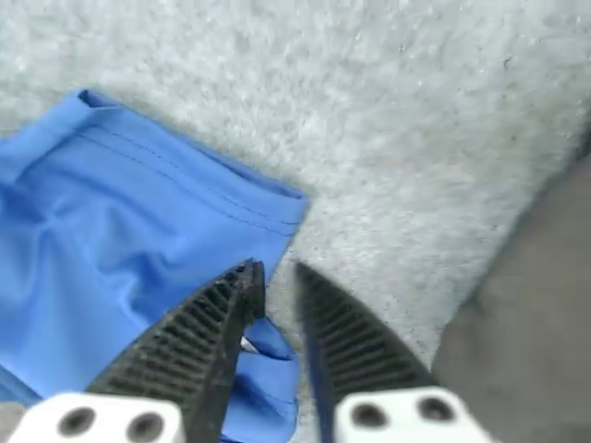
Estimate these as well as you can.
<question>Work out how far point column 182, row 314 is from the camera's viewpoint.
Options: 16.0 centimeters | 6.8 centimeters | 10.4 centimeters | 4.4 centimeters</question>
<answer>10.4 centimeters</answer>
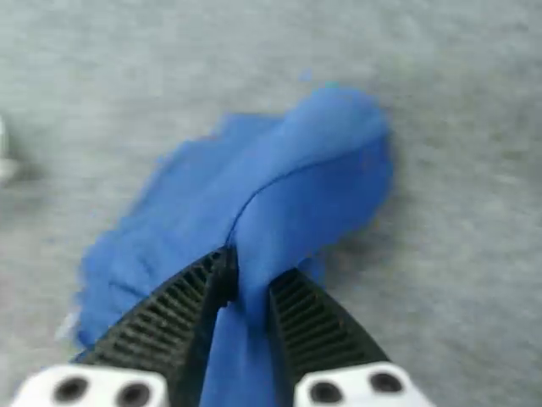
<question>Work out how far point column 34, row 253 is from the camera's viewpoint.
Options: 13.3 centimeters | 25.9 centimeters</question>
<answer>25.9 centimeters</answer>
